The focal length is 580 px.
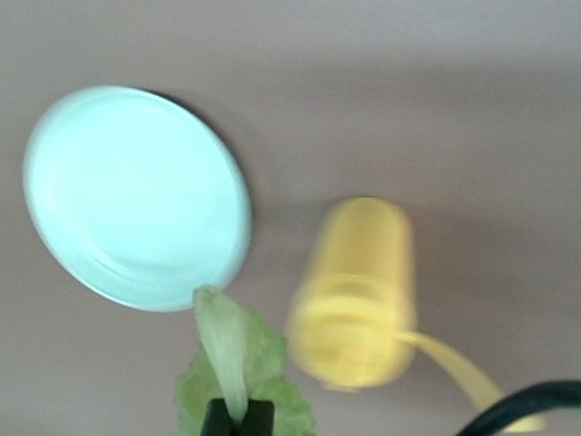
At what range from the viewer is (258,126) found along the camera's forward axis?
0.465 m

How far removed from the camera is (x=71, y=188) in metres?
0.516

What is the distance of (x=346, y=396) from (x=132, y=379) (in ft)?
0.734

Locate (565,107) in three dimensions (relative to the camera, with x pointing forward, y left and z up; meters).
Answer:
(0.408, -0.193, 0.078)

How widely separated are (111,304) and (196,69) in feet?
0.826

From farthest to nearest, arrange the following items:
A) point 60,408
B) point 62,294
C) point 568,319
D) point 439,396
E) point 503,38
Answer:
1. point 60,408
2. point 62,294
3. point 439,396
4. point 568,319
5. point 503,38

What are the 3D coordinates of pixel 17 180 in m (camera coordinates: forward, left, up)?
(0.536, 0.256, 0.035)

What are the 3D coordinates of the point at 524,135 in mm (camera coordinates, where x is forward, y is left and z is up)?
(421, -170, 60)

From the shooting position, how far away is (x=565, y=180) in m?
0.426

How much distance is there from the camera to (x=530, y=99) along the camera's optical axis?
41.2 centimetres

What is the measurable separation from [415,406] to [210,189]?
0.892 feet

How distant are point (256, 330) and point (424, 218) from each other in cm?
31.9

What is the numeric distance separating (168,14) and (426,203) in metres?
0.248

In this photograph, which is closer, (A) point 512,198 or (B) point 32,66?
(A) point 512,198

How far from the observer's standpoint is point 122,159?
497mm

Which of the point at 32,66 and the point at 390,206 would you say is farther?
the point at 32,66

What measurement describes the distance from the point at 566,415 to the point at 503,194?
0.695ft

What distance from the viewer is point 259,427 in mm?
141

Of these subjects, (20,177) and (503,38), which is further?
(20,177)

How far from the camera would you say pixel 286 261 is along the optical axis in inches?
19.87

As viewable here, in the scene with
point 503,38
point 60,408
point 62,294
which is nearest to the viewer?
point 503,38

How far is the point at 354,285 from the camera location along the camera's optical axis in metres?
0.330

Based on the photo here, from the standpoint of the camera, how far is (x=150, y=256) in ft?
1.734
